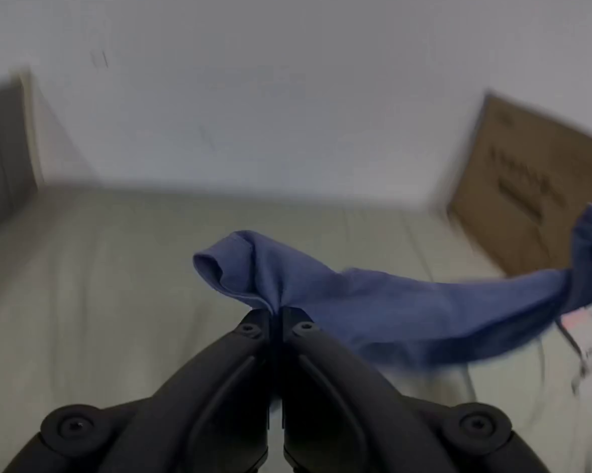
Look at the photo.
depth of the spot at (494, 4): 23.4 in
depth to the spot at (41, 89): 21.3 in
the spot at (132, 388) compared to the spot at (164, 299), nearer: The spot at (132, 388)
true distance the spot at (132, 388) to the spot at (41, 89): 34.1 in
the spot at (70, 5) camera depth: 16.8 in
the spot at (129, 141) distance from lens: 27.8 in
